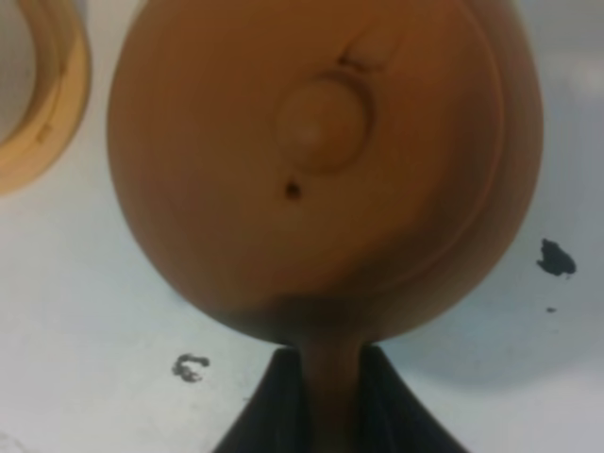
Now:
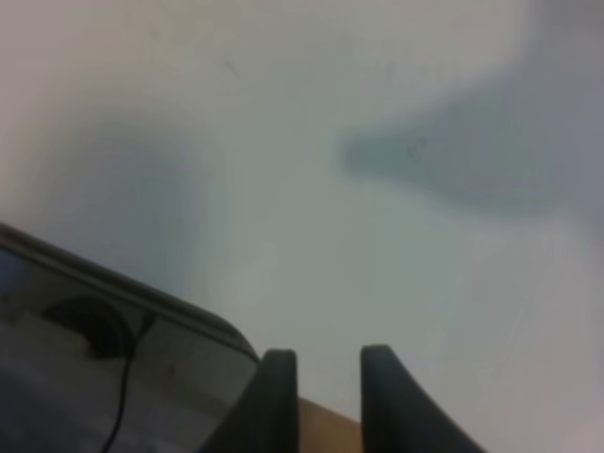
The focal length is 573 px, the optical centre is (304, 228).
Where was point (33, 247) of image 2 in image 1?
out of view
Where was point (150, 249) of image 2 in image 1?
out of view
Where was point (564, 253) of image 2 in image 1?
out of view
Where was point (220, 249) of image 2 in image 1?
out of view
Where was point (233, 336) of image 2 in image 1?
out of view
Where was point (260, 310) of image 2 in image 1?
out of view
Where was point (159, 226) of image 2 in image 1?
out of view
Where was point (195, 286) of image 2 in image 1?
out of view
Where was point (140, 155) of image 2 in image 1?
out of view
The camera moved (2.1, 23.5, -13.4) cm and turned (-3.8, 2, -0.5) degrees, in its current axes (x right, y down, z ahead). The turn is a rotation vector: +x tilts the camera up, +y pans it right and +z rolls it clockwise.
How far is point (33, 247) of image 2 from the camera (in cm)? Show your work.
Match in image 1: out of view, so can't triangulate
Depth ≈ 34.0 cm
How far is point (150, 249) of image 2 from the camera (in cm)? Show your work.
Match in image 1: out of view, so can't triangulate
Depth ≈ 33.5 cm
